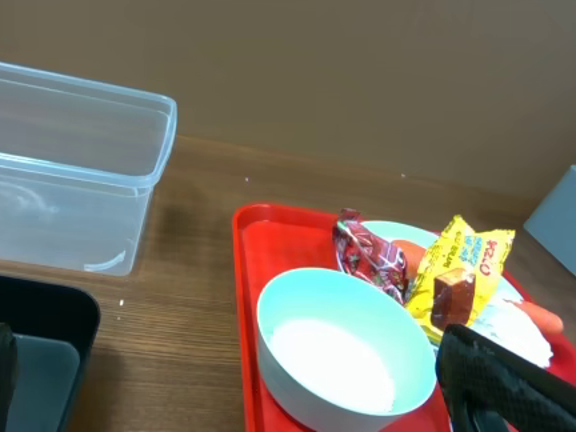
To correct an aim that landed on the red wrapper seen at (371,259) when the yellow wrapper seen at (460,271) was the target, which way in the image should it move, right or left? right
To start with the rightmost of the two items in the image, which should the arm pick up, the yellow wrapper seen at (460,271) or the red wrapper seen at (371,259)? the yellow wrapper
